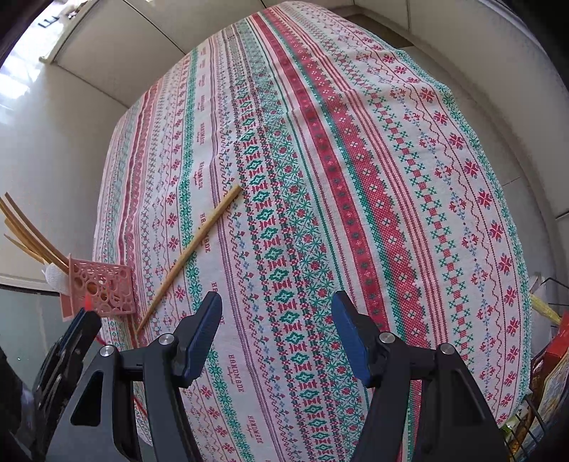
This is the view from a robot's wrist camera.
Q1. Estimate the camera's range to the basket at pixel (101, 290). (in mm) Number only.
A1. 203

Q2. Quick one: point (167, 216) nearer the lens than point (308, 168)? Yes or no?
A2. no

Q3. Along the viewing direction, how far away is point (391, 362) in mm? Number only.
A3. 61

